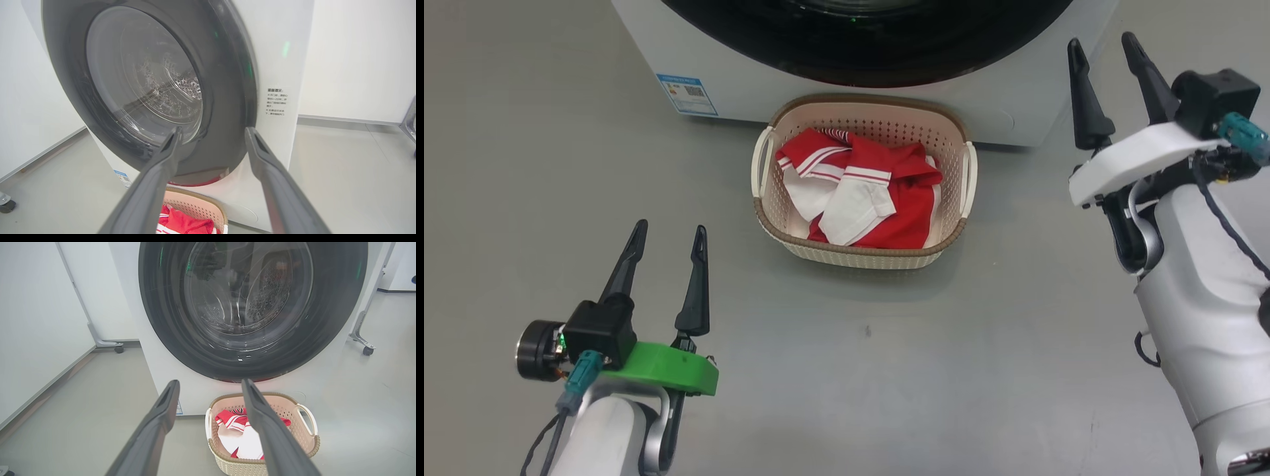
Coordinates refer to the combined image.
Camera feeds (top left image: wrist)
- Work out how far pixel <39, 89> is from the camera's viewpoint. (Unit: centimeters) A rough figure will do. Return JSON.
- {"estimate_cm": 76}
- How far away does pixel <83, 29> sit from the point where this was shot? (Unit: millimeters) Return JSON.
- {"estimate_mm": 244}
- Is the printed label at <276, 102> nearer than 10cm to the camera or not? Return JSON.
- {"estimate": false}
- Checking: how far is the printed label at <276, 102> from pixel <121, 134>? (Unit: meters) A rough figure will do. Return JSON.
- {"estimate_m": 0.31}
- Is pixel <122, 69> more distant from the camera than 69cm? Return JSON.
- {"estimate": false}
